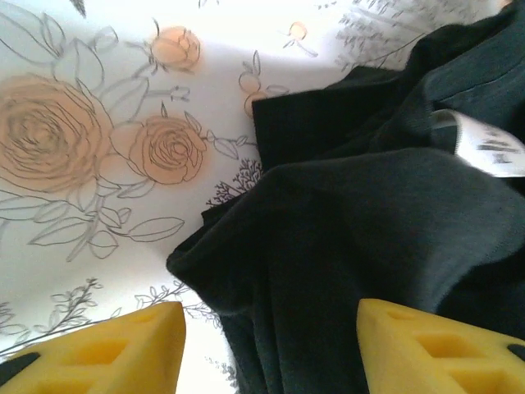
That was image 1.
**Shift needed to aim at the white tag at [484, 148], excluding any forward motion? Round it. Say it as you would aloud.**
Right: seven centimetres / up: four centimetres.

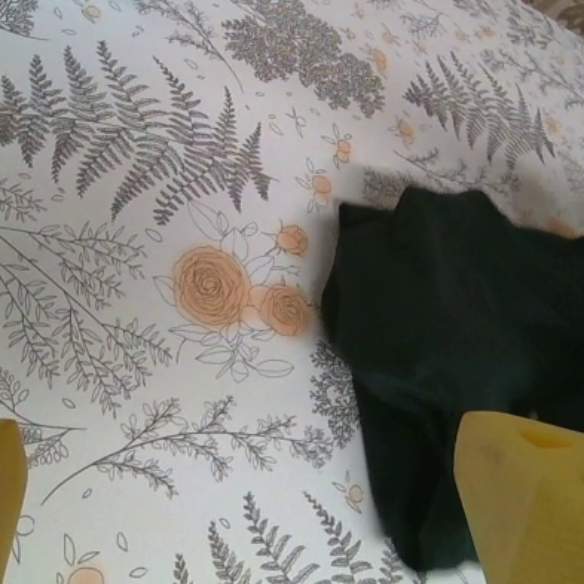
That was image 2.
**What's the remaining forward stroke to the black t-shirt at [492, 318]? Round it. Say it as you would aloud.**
Fifteen centimetres.

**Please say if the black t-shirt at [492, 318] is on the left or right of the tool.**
Right.

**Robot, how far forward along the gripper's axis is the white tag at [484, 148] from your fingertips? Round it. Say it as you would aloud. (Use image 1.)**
Four centimetres.

